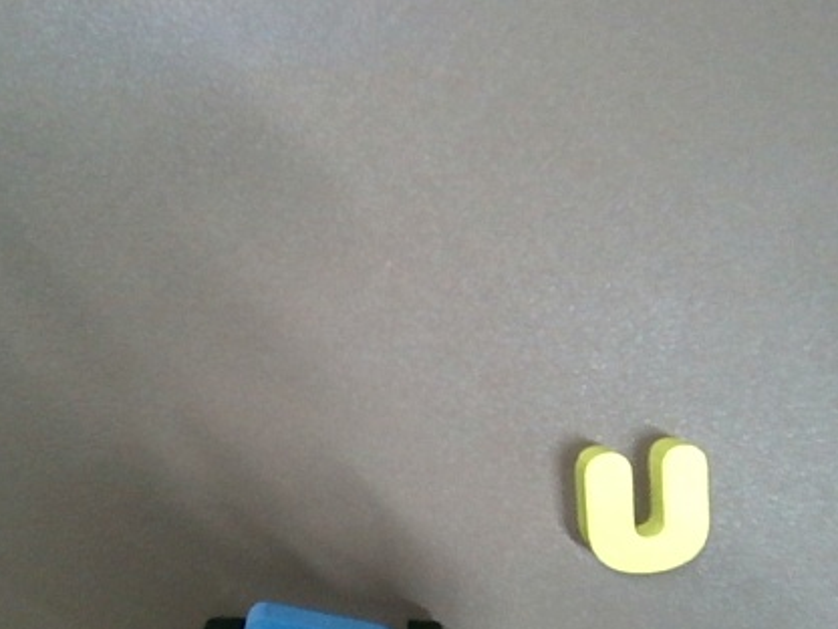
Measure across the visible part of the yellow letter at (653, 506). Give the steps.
Real span ≈ 2.5 cm
Opposite edges: (579, 506), (708, 506)
Span in pixels = 708 − 579 = 129 px
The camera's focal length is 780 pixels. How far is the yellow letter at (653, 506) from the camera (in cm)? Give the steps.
Distance = focal length × real span / span in pixels = 780 × 2.5 / 129 = 15.1 cm
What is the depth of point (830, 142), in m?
0.145
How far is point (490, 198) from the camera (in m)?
0.145
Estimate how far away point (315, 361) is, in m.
0.149
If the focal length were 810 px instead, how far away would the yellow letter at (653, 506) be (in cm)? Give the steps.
Distance = focal length × real span / span in pixels = 810 × 2.5 / 129 = 15.7 cm
